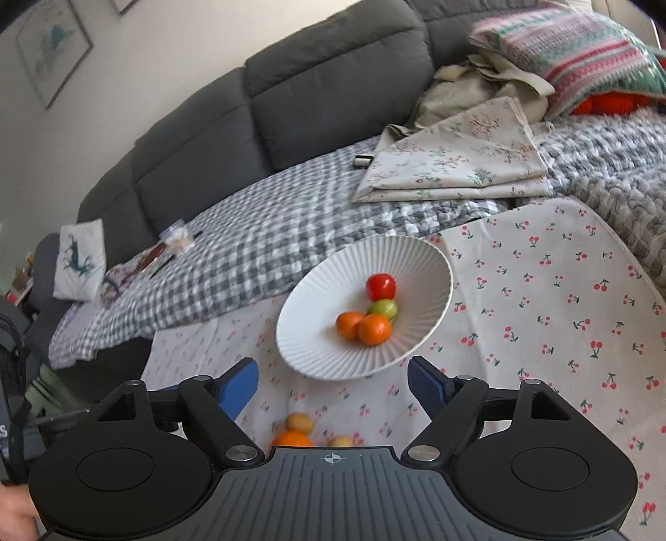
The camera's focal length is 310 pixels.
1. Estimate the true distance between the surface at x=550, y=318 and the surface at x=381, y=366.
roughly 17.5 centimetres
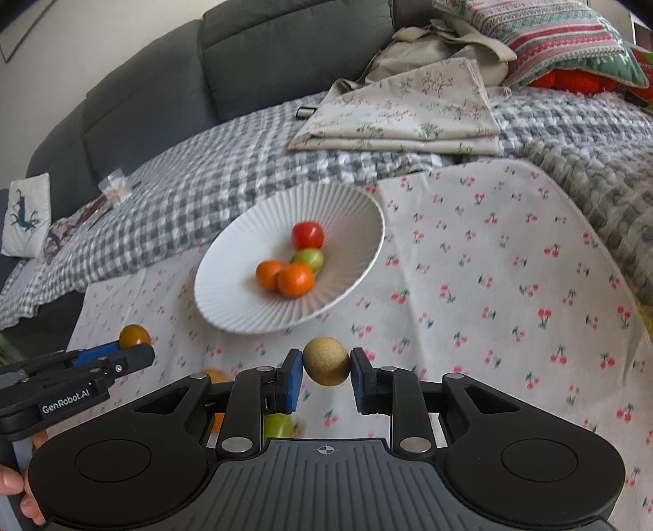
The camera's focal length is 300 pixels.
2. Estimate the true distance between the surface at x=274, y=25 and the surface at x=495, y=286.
roughly 86.5 centimetres
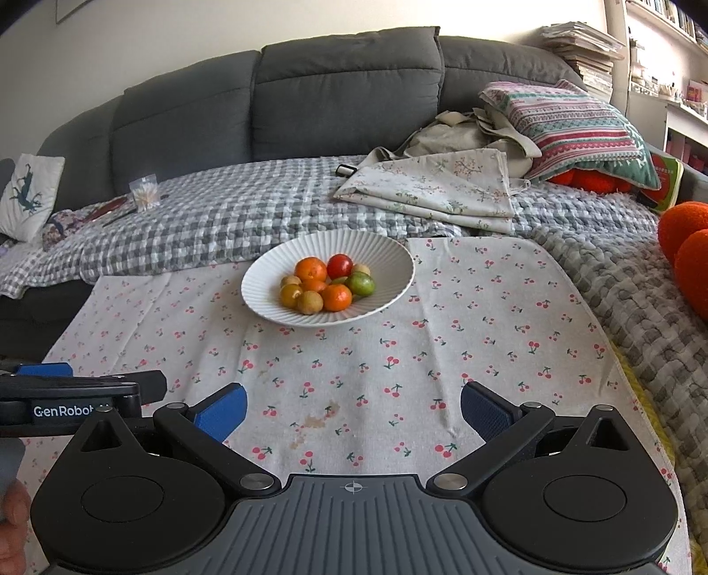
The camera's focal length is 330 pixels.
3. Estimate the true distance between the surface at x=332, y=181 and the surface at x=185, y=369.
roughly 48.8 centimetres
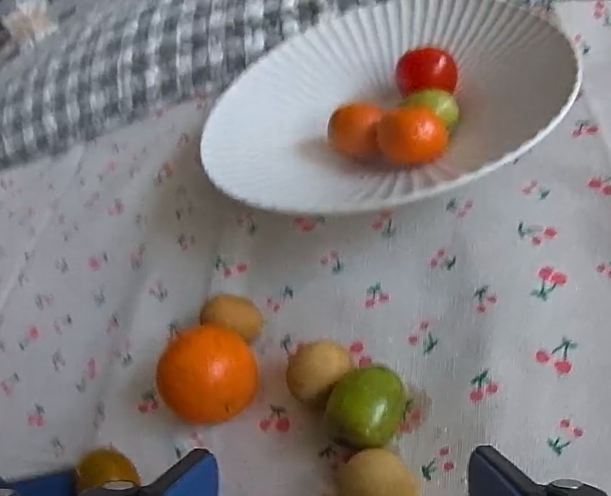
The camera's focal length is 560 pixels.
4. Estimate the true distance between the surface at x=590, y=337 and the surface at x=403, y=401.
roughly 7.8 centimetres
